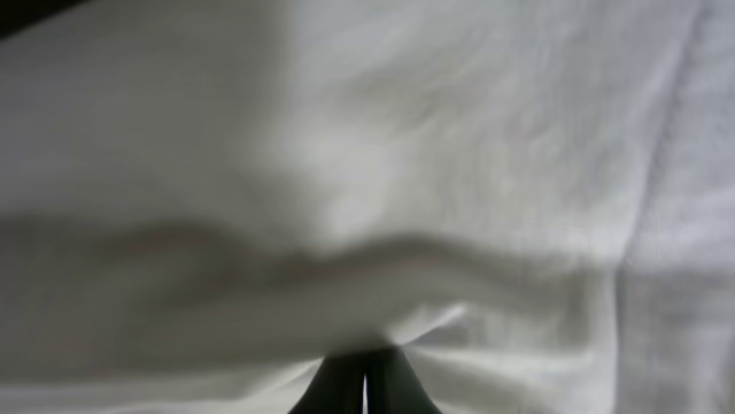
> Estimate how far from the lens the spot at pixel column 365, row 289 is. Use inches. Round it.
5
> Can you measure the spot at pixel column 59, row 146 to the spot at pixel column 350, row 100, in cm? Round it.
7
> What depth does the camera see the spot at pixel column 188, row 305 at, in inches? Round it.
4
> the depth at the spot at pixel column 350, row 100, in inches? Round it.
3
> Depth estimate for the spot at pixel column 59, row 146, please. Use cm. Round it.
8
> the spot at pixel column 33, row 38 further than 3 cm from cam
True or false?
True
